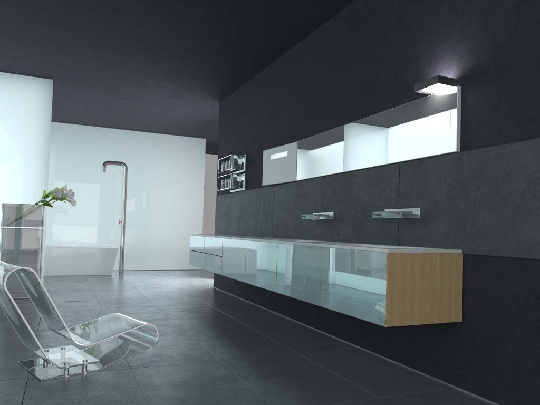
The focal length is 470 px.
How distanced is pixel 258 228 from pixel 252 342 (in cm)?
271

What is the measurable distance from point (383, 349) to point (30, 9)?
5.64 metres

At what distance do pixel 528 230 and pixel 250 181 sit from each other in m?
5.20

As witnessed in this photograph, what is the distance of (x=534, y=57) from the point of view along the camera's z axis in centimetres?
318

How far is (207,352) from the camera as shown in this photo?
450 cm

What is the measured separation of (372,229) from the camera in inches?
186

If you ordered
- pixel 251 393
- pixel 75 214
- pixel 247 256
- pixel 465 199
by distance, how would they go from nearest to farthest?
pixel 251 393 < pixel 465 199 < pixel 247 256 < pixel 75 214

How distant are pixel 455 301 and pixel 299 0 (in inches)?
144

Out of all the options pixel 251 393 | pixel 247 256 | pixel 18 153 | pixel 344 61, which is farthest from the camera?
pixel 18 153

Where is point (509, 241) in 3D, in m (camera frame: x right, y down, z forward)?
(1.68, 0.20, 3.28)

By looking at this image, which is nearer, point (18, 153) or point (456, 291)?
point (456, 291)

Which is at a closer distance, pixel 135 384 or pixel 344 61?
pixel 135 384

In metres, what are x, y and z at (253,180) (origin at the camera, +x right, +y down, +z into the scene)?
(-0.27, -0.53, 7.74)

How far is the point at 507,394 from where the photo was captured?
326cm

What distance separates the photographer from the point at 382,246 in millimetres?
4425

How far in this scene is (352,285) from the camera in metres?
3.74

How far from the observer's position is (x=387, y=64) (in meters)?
4.64

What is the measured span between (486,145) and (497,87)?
0.43 m

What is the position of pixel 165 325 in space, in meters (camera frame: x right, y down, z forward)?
(-1.27, 1.37, 5.67)

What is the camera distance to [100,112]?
35.4 feet

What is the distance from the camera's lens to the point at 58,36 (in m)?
6.48

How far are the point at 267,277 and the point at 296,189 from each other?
1512mm

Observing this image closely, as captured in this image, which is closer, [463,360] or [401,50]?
[463,360]
